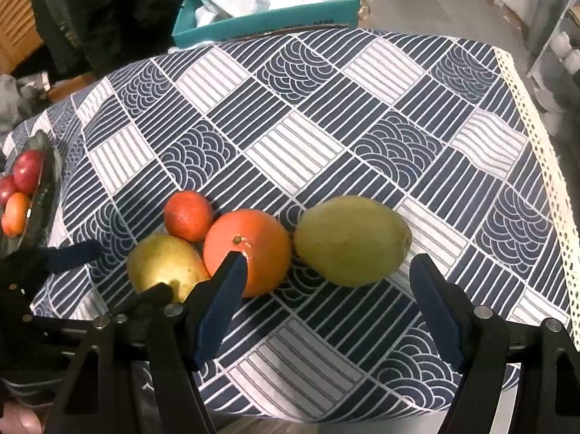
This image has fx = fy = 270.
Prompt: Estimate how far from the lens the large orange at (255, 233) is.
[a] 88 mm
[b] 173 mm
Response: b

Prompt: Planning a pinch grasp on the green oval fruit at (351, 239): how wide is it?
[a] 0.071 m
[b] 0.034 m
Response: a

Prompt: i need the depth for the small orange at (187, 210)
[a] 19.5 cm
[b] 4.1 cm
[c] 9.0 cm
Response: a

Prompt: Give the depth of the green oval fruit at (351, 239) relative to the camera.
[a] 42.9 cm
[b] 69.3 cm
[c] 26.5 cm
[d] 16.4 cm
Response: d

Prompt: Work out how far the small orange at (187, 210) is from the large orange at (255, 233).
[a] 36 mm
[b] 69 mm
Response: b

